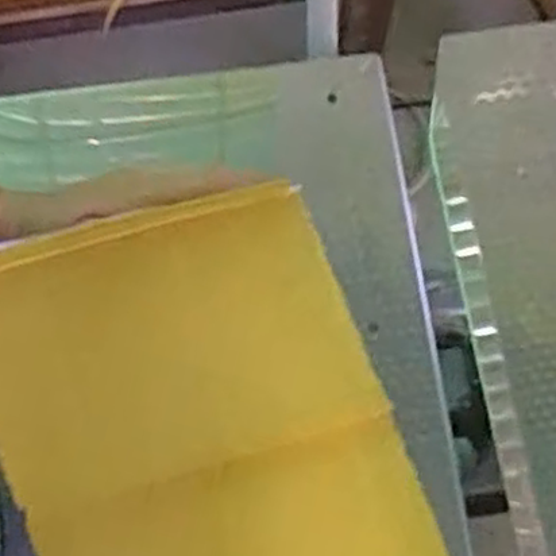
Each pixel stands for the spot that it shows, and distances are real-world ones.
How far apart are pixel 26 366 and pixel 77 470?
0.161 ft

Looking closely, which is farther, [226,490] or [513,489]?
[513,489]

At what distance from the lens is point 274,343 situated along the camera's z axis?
0.40m

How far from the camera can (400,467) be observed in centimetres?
39.7

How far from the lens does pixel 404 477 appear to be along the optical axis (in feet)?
1.30

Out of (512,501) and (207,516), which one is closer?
(207,516)

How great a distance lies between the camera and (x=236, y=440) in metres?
0.39

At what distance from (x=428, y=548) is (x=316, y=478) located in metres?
0.06

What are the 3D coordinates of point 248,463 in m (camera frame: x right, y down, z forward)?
(-0.012, 0.079, 0.391)

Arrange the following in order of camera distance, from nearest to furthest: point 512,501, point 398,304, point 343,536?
1. point 343,536
2. point 512,501
3. point 398,304

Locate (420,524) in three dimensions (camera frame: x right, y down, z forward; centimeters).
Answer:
(6.1, 10.5, 39.0)

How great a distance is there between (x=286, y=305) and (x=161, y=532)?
111mm

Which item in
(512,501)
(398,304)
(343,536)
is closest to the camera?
(343,536)

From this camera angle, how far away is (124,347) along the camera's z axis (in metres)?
0.40

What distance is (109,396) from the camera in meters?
0.39

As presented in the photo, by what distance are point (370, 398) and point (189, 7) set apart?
806mm

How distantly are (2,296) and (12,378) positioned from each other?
0.04m

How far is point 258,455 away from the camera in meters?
0.39

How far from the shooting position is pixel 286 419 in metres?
0.40

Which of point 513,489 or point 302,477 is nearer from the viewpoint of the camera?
point 302,477

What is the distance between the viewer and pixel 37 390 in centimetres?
39.1

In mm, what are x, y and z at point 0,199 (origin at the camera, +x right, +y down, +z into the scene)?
(-134, -38, 457)
